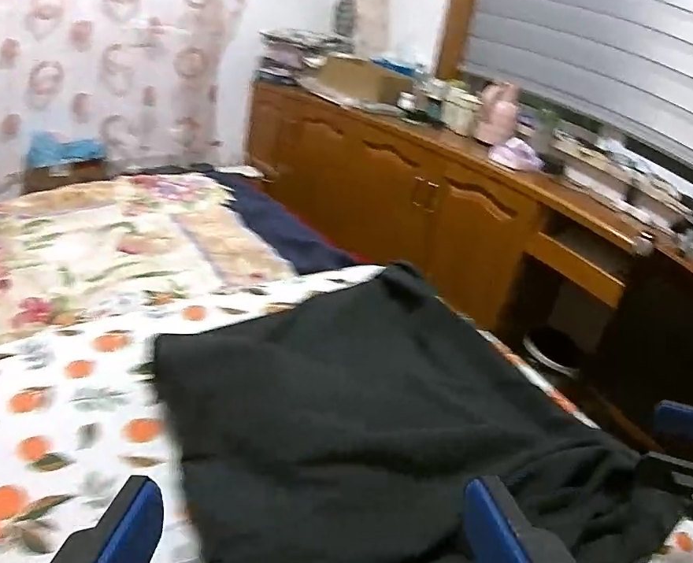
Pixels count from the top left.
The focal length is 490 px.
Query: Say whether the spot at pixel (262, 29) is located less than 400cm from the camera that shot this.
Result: Yep
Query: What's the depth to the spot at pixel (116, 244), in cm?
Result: ~103cm
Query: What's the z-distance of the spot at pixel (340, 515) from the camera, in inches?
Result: ~10in
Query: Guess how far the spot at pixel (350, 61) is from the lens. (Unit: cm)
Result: ~185cm
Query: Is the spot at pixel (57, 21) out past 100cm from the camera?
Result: Yep
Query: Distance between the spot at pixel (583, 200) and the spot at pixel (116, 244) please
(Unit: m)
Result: ~1.31m
